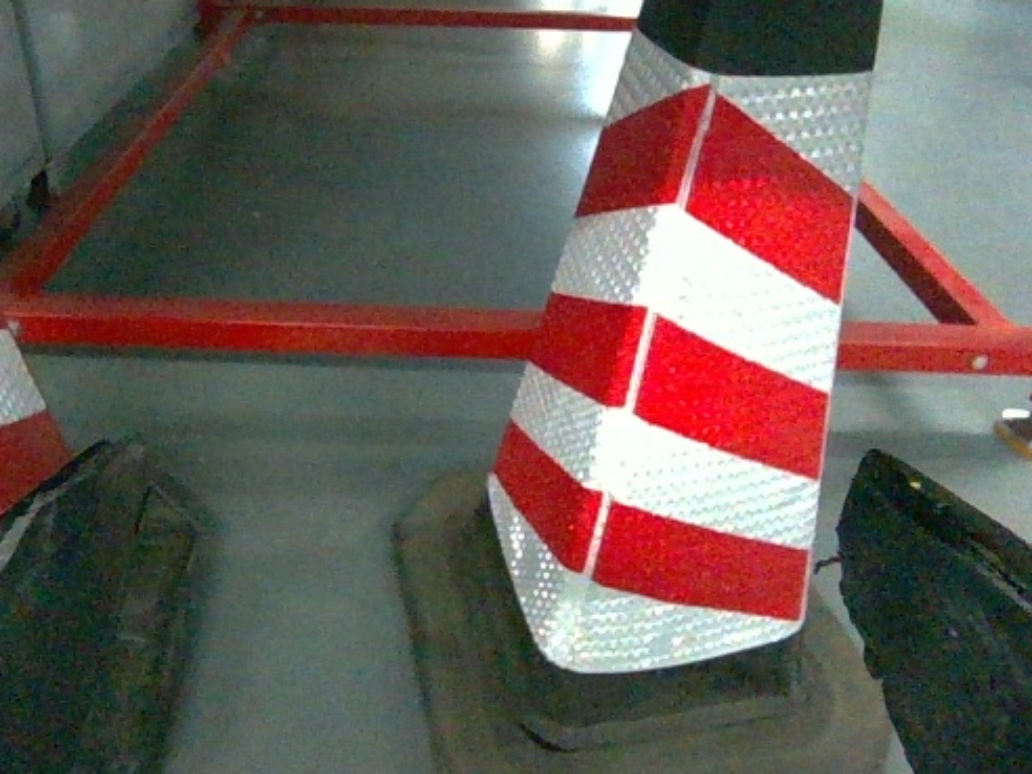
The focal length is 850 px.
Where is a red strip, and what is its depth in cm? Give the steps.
Location: (756, 191)
Edges: (748, 248), (803, 161)
Span in the image = √((803 - 748)² + (248 - 161)²) = 103 px
Actual span ≈ 5.5 cm
Distance = focal length · actual span / span in the image = 850 · 5.5 / 103 = 45.4 cm
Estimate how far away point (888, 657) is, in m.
0.092
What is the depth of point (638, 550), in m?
0.554
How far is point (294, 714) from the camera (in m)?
0.661
